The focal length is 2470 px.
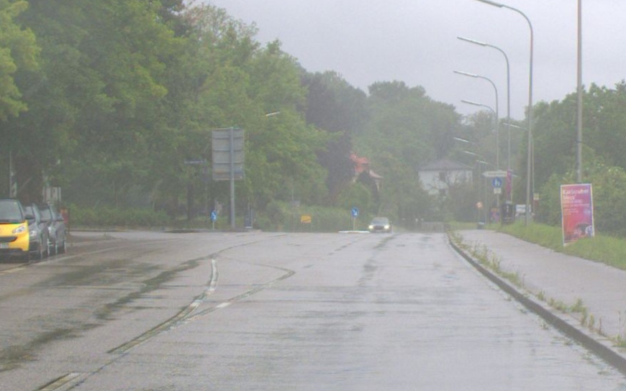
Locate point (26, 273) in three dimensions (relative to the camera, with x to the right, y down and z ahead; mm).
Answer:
(-6693, 1812, 57667)

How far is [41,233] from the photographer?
57.8 metres

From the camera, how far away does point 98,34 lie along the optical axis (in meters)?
74.1

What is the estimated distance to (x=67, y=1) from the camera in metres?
74.2

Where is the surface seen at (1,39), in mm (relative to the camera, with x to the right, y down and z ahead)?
(-8246, -4104, 65567)

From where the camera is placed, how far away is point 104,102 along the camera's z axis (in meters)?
76.3

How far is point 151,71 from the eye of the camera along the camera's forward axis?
7794 cm

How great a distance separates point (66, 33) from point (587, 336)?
4620cm

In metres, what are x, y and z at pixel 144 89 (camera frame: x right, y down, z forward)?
(-5.26, -3.30, 77.55)

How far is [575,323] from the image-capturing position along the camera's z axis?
1158 inches

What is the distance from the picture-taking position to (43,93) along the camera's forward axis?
233 ft

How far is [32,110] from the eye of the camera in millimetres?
70894

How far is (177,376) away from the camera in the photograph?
67.1 feet
